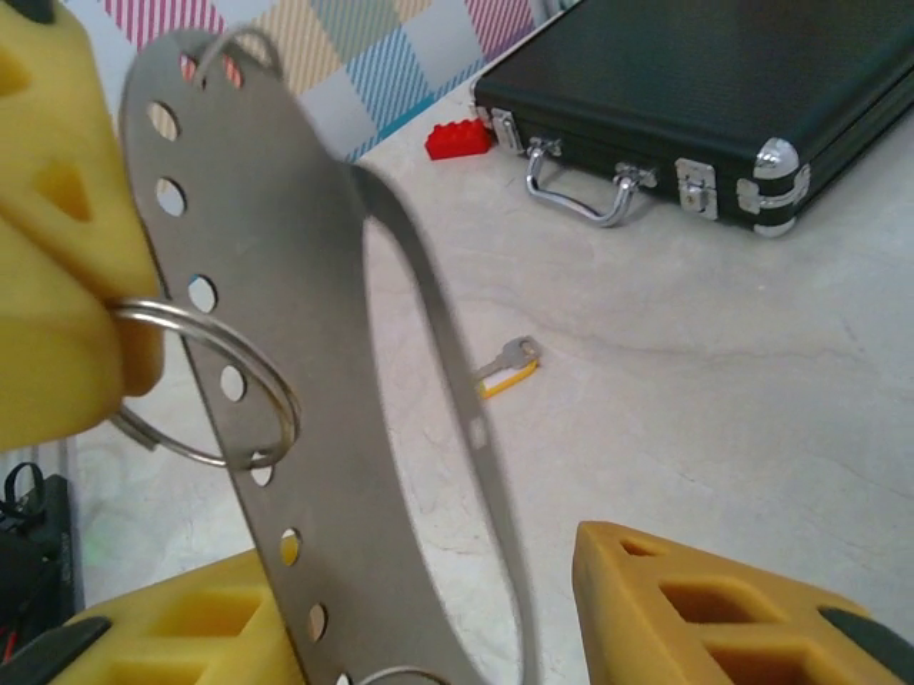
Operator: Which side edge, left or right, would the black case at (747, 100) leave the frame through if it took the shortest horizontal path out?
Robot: Right.
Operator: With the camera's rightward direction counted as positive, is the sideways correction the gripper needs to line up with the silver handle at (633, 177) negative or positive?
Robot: Positive.
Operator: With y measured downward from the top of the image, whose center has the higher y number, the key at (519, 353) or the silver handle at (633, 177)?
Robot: The key.
